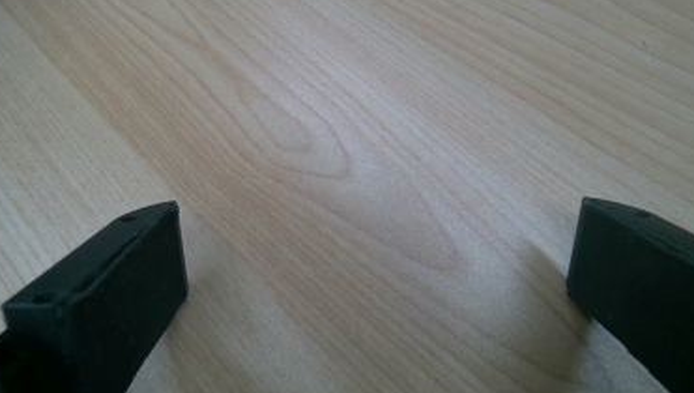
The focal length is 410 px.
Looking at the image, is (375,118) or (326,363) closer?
(326,363)

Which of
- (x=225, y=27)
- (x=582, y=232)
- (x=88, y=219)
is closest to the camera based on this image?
(x=582, y=232)

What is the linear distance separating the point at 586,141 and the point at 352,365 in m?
0.09

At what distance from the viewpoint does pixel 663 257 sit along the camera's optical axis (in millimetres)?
64

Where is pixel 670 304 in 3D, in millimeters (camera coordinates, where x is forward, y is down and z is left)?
(64, 17, -50)

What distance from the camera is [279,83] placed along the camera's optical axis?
0.409 ft

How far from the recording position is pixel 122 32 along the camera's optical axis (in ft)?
0.44

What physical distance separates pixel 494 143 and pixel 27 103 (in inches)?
5.54

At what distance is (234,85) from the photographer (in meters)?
0.12

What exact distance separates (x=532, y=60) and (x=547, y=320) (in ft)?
0.27

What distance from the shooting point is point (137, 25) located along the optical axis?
0.444 feet

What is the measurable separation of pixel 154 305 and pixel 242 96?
0.07 m

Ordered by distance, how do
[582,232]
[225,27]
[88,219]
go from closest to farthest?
[582,232] < [88,219] < [225,27]

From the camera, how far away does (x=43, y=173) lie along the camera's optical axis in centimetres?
11.1

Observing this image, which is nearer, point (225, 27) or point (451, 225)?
point (451, 225)

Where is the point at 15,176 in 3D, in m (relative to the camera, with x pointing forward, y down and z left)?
(0.110, -0.005, 0.092)

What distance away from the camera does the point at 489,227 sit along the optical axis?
10.5 cm

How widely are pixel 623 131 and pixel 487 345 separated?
7.6 cm

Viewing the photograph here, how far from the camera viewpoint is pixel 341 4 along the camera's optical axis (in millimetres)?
140

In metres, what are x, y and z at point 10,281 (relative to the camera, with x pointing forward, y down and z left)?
(0.098, 0.021, 0.083)

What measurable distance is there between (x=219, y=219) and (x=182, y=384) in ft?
0.13

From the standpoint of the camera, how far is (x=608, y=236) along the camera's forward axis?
0.247 ft

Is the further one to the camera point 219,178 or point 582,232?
point 219,178
